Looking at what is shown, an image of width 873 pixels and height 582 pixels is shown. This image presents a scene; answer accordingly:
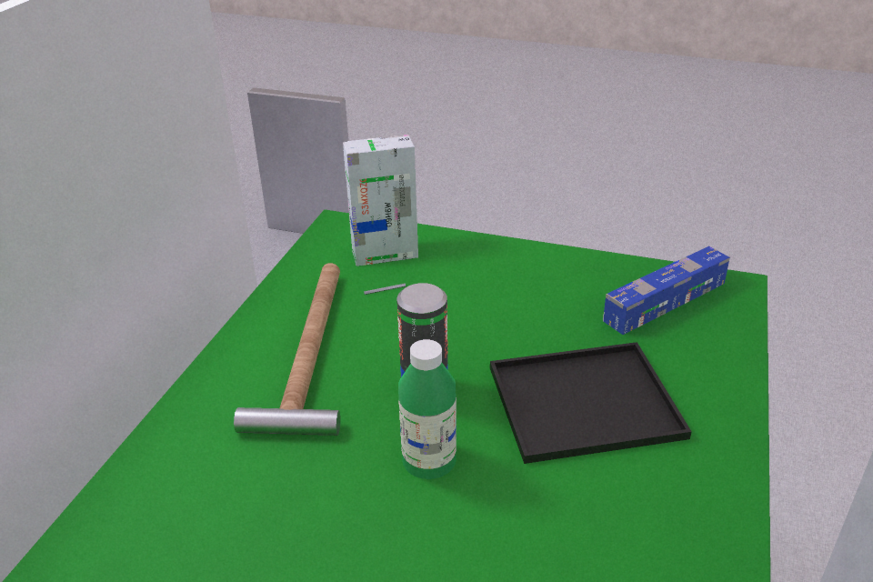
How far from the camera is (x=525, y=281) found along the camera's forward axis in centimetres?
112.9

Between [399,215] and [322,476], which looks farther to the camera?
[399,215]

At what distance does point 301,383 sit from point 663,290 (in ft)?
1.505

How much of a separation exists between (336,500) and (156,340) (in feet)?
1.621

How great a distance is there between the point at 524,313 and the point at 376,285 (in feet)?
0.677

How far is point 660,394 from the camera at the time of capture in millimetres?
935

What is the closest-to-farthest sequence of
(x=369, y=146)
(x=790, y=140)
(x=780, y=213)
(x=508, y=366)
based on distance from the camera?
(x=508, y=366) → (x=369, y=146) → (x=780, y=213) → (x=790, y=140)

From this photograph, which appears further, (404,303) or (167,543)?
(404,303)

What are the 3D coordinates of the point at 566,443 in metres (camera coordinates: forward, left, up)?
(0.875, -0.137, -0.161)

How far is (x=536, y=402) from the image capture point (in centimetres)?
92.8

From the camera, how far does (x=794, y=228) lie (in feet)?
9.162

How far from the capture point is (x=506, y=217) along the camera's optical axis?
2.884 metres

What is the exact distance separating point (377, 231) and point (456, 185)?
1.978 m

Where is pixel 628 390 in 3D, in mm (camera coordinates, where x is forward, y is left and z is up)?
(941, -218, -113)

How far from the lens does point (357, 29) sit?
4.623m

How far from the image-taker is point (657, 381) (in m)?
0.941

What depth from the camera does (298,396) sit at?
0.913 meters

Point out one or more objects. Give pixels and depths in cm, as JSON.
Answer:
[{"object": "hammer", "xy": [299, 377], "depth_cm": 93.5}, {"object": "bottle", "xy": [427, 413], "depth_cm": 78.9}]
